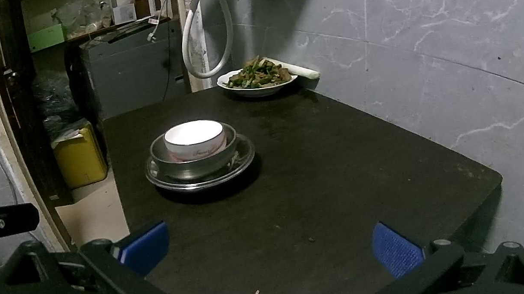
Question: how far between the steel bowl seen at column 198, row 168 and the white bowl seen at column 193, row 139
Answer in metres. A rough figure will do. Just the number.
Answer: 0.04

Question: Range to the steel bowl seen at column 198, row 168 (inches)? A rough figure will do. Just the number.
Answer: 16

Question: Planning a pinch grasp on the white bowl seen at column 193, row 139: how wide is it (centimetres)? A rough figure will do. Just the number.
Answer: 8

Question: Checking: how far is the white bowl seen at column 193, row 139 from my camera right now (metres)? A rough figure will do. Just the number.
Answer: 0.42

